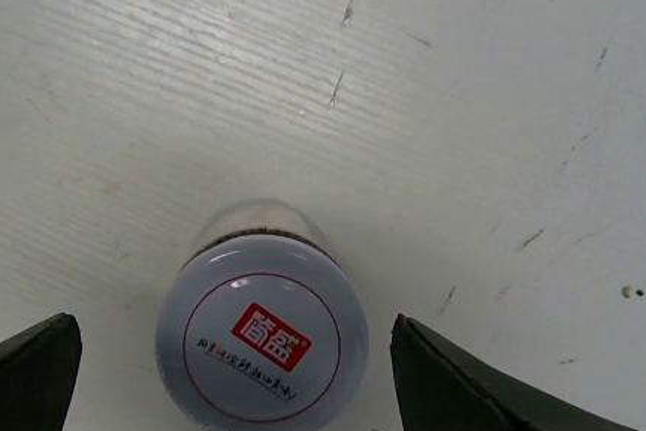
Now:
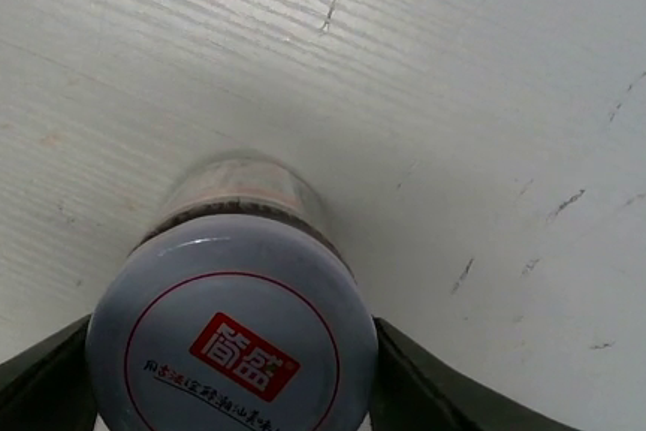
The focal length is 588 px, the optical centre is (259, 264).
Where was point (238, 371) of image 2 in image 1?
[266, 348]
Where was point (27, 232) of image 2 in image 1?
[89, 264]
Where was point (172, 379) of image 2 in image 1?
[218, 354]
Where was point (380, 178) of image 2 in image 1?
[377, 221]
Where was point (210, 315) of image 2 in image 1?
[247, 304]
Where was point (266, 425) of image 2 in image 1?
[287, 390]
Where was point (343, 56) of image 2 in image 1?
[345, 125]
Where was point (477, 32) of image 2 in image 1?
[450, 106]
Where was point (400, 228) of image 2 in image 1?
[393, 261]
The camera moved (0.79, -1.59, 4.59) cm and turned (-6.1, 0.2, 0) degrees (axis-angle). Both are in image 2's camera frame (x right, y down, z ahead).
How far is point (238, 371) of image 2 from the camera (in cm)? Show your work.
Match in image 1: (266, 348)
Lens distortion: small
Without the rotation = (266, 348) rotated by (6.1, -0.2, 0) degrees = (264, 285)
Shift in y = 285 - 371 = -86 px
Pixels from centre = 285 - 264 = 21 px
Depth = (focal length * move down - pixels from centre * move ahead) / shift = (588 * (-1.59) - 21 * 4.59) / (-86) = (-934.92 - 96.39) / (-86) = -1031.31 / (-86) = 12.0 cm
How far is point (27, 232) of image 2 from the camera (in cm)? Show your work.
Match in image 1: (89, 264)
Lens distortion: small
Without the rotation = (89, 264) rotated by (6.1, -0.2, 0) degrees = (86, 201)
Shift in x = 86 - 27 = 59 px
Pixels from centre = 86 - 259 = -173 px
Depth = (focal length * move right - pixels from centre * move ahead) / shift = (588 * 0.79 - (-173) * 4.59) / 59 = (464.52 - (-794.07)) / 59 = 1258.59 / 59 = 21.3 cm
